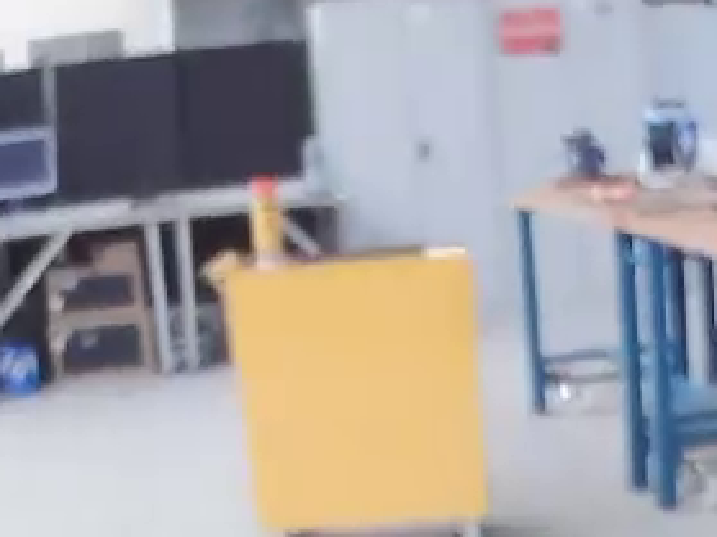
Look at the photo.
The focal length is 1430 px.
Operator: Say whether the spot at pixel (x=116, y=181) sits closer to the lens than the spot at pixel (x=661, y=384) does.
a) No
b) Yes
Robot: a) No
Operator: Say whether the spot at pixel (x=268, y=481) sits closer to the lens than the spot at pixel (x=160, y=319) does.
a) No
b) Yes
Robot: b) Yes
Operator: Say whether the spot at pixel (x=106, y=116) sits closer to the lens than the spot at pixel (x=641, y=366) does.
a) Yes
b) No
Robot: b) No
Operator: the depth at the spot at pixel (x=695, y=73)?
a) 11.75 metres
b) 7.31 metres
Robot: b) 7.31 metres
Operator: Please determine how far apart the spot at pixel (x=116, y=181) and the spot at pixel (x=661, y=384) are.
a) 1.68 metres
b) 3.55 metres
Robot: b) 3.55 metres
